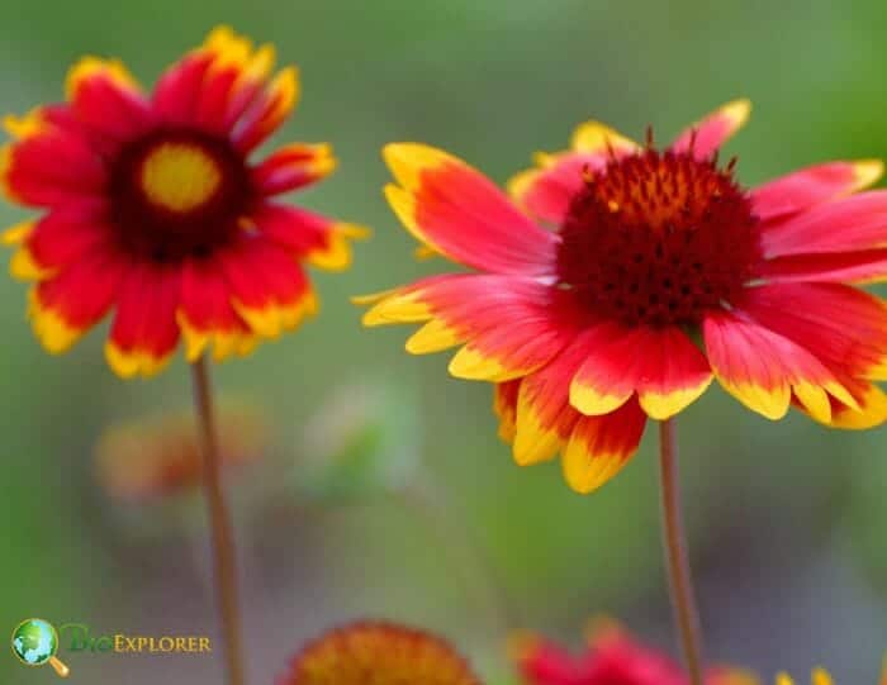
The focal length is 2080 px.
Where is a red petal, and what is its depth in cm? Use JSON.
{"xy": [483, 323], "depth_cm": 26.0}
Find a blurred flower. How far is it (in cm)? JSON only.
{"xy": [171, 452], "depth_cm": 42.0}
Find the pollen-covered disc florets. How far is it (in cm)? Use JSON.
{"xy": [659, 239], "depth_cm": 27.4}
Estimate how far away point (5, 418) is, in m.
0.57
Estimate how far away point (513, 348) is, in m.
0.26
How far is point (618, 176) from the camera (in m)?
0.28
